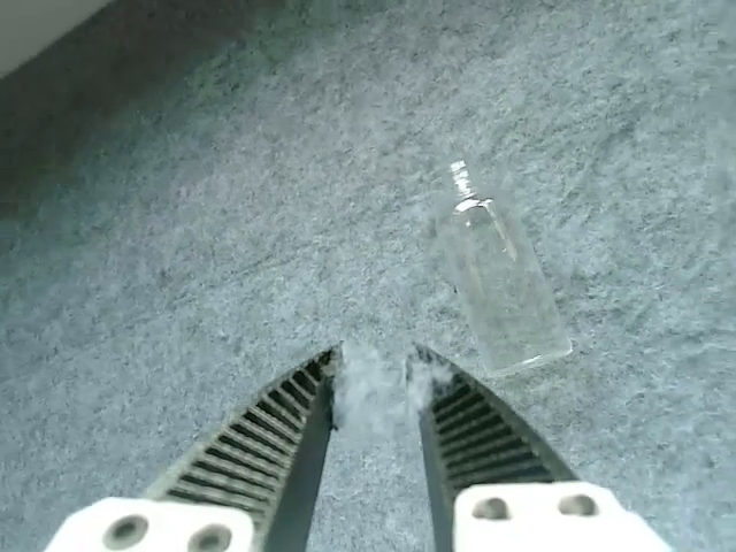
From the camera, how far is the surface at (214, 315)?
338mm
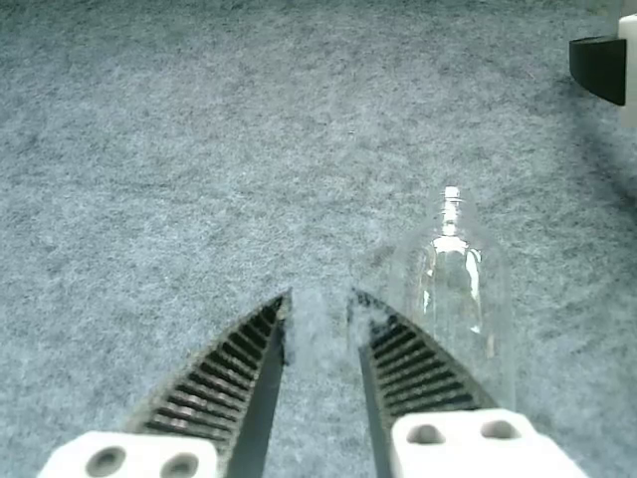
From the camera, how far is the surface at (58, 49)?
284mm
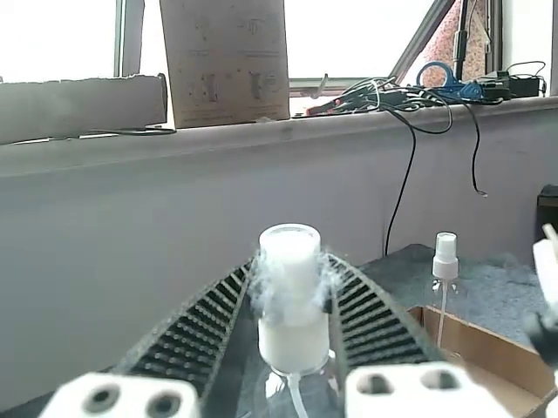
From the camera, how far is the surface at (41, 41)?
805mm
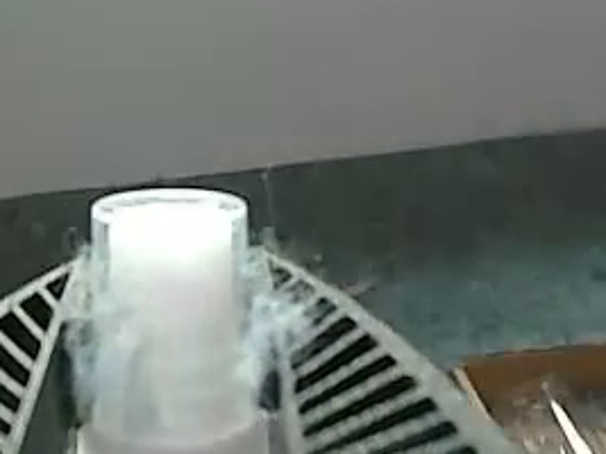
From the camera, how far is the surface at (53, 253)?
592mm
